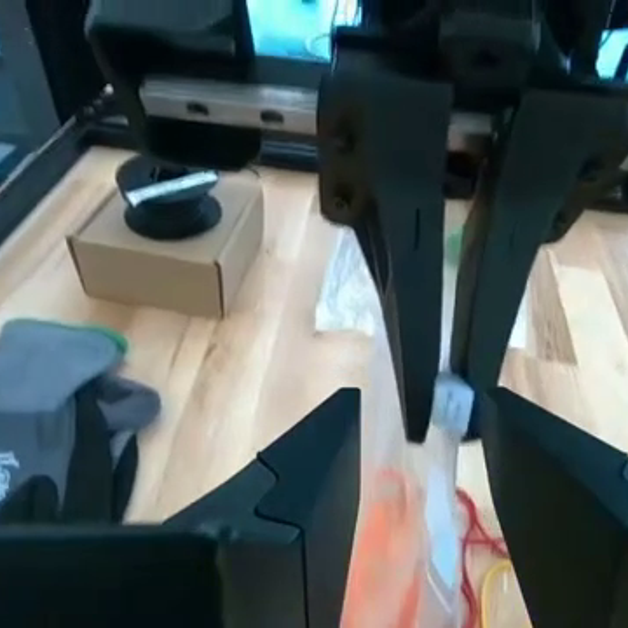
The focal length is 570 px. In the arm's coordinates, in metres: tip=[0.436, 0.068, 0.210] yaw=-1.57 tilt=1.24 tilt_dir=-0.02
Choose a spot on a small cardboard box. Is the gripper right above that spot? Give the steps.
Small cardboard box: pixel (163, 245)
Where the gripper would land: below the image
Gap right in the image ≈ -0.146 m
Gap up in the image ≈ 0.254 m
Image right, in the arm's axes = (cos(yaw), sin(yaw)) = (cos(-1.57), sin(-1.57)) = (0.001, -1.000)
Image up, in the arm's axes = (-sin(yaw), cos(yaw)) = (1.000, 0.001)
Move = gap right × image right + gap up × image up = -0.146 × (0.001, -1.000) + 0.254 × (1.000, 0.001) = (0.254, 0.146) m
Goal = tip + move = (0.436, 0.068) + (0.254, 0.146) = (0.690, 0.214) m
Length of the move = √(0.254² + 0.146²) = 0.293 m
Lined up (within 0.02 m)? 0.293 ≥ 0.02, so no
